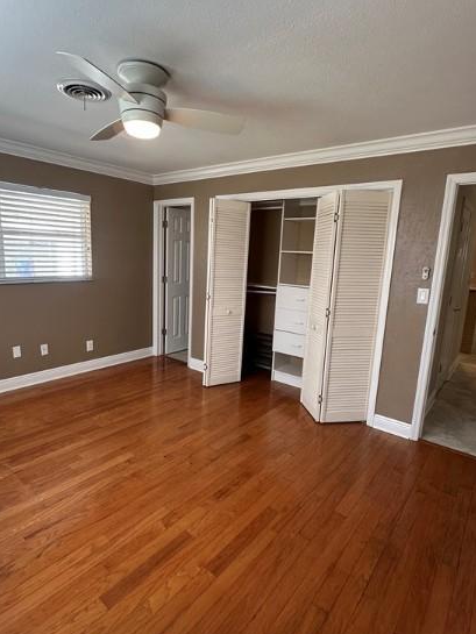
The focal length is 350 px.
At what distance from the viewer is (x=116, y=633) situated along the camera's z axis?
4.64 feet

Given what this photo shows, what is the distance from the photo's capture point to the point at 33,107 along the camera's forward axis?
246 centimetres

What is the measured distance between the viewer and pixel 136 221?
4.60 metres

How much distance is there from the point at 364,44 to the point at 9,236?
135 inches

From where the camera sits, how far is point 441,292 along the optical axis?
117 inches

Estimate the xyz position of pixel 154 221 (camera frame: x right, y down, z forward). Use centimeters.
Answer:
(-117, -132, 481)

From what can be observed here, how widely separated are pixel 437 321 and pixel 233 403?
2.03 m

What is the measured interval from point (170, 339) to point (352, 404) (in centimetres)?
287

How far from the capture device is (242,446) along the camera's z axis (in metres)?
2.88

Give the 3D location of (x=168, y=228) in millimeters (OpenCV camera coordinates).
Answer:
(-997, -1241, 4896)

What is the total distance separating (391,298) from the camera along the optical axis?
10.4ft

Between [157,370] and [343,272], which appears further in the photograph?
[157,370]

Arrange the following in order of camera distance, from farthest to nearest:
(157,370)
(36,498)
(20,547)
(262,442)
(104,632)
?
(157,370) > (262,442) > (36,498) > (20,547) > (104,632)

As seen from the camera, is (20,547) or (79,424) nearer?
(20,547)

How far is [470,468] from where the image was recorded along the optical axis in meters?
2.79

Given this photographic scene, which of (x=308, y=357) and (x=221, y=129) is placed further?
(x=308, y=357)

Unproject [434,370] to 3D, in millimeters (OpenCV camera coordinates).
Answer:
(1999, 548, 3735)

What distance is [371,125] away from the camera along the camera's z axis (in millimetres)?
2666

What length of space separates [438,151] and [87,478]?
3551mm

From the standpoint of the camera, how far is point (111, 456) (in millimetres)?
2601

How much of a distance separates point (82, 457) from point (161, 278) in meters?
2.87

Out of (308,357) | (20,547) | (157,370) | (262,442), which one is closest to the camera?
(20,547)

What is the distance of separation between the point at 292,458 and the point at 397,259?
1877 mm
